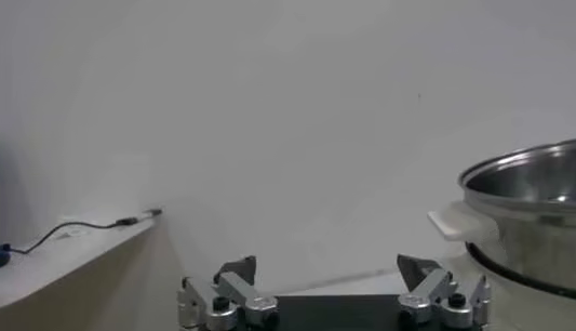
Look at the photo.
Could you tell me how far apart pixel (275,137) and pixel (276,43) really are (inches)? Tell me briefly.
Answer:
They're about 6.8in apart.
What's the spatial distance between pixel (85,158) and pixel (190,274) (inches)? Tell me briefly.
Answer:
It comes to 12.4in.
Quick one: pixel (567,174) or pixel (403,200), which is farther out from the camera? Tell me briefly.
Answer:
Pixel (403,200) is farther.
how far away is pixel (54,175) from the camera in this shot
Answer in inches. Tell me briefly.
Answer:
Pixel (54,175) sits about 29.6in away.
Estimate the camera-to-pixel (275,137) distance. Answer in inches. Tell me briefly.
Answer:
About 27.0in from the camera.
